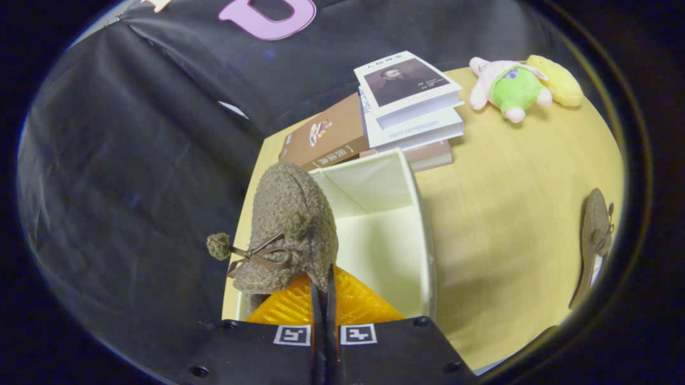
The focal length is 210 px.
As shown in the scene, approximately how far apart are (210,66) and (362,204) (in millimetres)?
866

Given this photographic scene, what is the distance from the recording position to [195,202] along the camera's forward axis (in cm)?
55.8

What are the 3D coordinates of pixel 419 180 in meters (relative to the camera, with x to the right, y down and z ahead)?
(0.138, -0.024, 0.355)

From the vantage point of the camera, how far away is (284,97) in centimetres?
75.5

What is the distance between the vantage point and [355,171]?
0.231 meters

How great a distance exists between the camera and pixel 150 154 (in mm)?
435

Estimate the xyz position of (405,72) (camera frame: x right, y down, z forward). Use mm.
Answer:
(142, -293, 361)

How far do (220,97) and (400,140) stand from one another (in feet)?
2.654

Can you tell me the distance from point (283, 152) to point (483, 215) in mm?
511

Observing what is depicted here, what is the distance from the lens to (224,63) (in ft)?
1.871

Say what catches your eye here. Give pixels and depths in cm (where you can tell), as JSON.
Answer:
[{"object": "counter", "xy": [511, 207]}, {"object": "fuzzy brown shoe", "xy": [289, 226], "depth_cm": 12.1}, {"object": "plush toy", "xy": [517, 87]}, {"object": "storage box", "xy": [387, 232], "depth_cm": 31.5}]

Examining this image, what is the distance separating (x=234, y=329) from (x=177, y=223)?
2.066 ft

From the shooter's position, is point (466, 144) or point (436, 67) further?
point (436, 67)

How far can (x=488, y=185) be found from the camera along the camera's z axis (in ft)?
0.937

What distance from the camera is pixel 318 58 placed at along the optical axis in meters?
0.606

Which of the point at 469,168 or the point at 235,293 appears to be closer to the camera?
the point at 469,168

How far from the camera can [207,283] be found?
503mm

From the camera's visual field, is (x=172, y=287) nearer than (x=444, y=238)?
No
